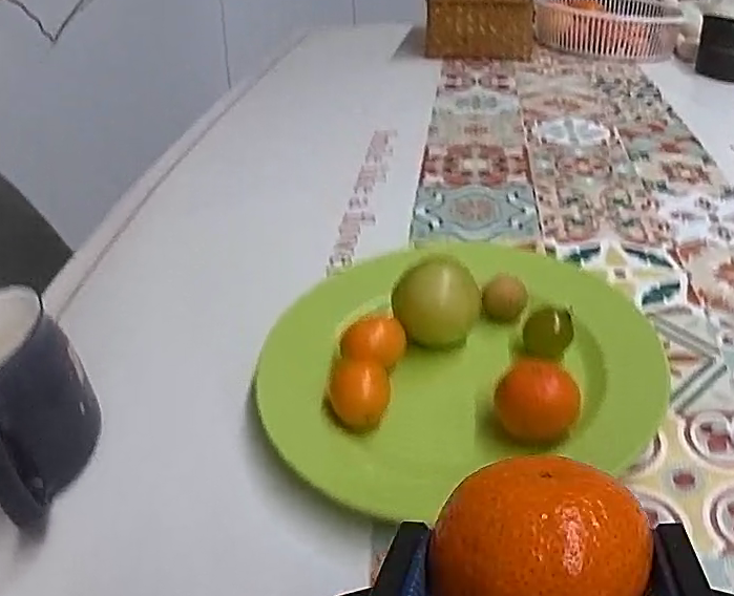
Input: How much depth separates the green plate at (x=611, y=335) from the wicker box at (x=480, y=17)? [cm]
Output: 52.2 centimeters
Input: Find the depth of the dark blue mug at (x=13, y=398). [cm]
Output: 28.1 centimeters
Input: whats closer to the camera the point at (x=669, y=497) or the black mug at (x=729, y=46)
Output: the point at (x=669, y=497)
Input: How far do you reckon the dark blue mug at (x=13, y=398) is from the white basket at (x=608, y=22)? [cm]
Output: 91.3 centimeters
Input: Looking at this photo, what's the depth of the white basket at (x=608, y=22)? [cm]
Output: 87.0 centimeters
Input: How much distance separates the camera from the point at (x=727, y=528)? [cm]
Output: 24.7 centimeters
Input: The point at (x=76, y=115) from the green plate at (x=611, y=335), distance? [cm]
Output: 123.4 centimeters
